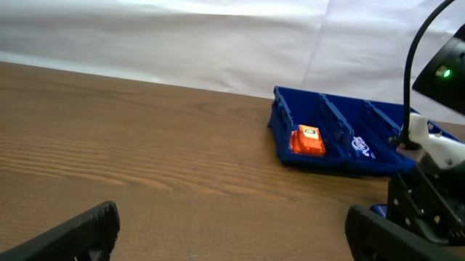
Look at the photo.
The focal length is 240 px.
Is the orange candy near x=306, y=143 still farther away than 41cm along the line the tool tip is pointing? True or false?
false
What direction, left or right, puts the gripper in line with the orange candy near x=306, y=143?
Right, that's it.
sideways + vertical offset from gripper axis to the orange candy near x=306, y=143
The gripper should go 11.1cm to the right and 11.6cm down.
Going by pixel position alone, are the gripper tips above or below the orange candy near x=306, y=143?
In the 2D image, the gripper tips are below the orange candy near x=306, y=143.
